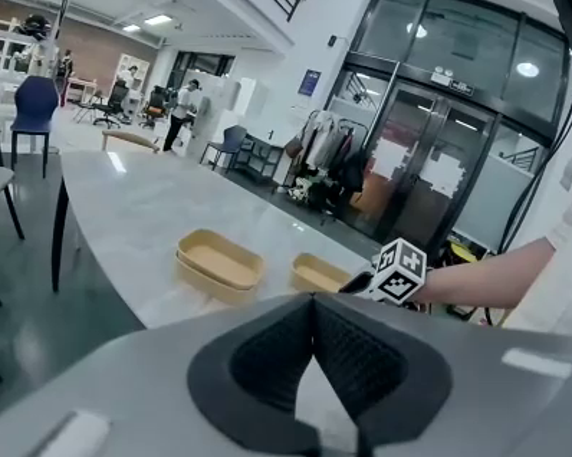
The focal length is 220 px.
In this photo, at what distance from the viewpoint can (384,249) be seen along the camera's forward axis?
1.307 feet

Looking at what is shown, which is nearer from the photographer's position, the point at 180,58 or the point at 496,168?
the point at 496,168

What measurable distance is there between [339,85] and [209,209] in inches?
139.97

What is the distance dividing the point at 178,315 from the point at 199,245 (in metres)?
0.182

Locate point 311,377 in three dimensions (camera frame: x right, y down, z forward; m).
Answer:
(0.035, 0.246, 0.332)

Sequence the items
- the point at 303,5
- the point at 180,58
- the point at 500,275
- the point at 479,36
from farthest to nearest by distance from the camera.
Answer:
the point at 180,58 → the point at 303,5 → the point at 479,36 → the point at 500,275

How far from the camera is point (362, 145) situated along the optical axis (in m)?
2.943

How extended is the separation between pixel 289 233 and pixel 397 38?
392.5 cm

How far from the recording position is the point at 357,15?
2.418m

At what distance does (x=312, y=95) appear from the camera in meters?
3.124

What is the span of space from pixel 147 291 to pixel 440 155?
3479 mm

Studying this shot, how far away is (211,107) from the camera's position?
12.371 ft

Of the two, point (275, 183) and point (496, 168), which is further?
point (275, 183)

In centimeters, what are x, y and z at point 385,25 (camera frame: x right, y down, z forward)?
(163.7, -342.2, 244.3)

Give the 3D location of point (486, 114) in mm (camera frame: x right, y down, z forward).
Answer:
(2840, -1527, 2031)

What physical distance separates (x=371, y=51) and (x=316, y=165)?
2.251 meters

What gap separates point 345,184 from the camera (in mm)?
2876

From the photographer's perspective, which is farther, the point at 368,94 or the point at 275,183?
the point at 275,183

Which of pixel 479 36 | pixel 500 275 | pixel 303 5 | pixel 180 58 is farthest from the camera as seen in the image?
pixel 180 58

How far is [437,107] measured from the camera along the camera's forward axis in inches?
93.98

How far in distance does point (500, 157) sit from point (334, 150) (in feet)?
8.240

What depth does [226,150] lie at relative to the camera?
332.3 cm

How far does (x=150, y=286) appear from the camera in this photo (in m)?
0.371
